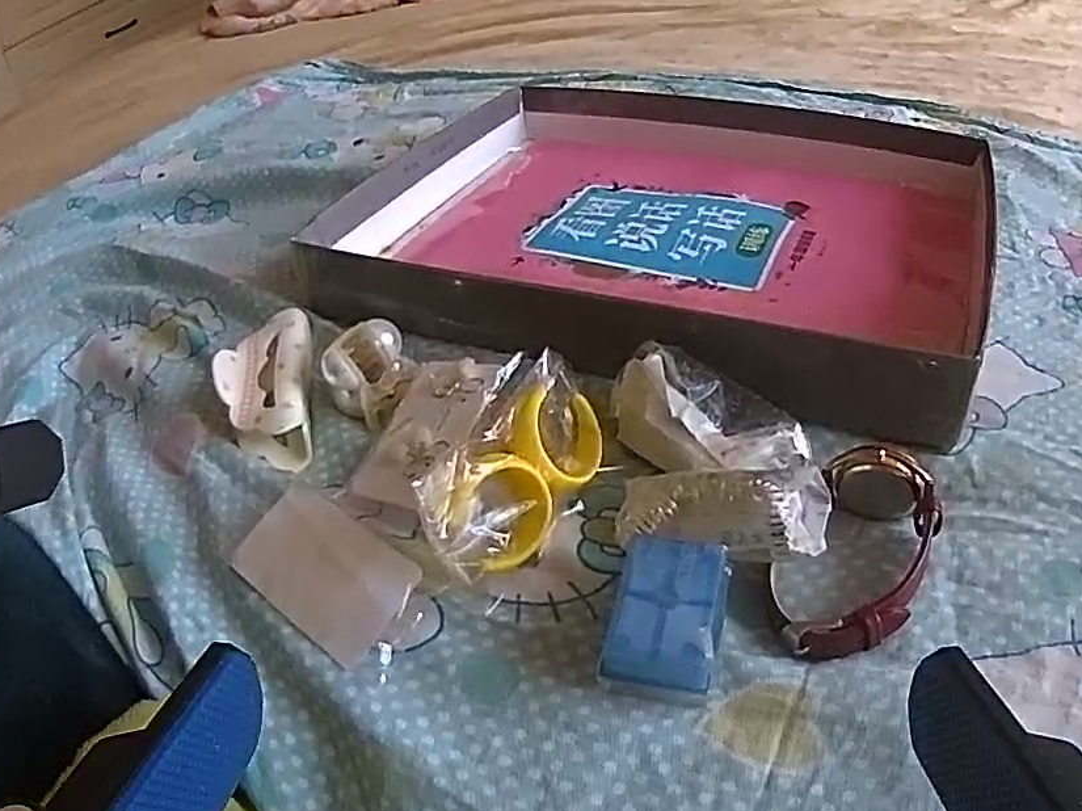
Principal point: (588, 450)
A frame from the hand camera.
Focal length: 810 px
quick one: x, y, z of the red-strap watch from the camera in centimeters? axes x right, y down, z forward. 9.9, 1.8, 25.9
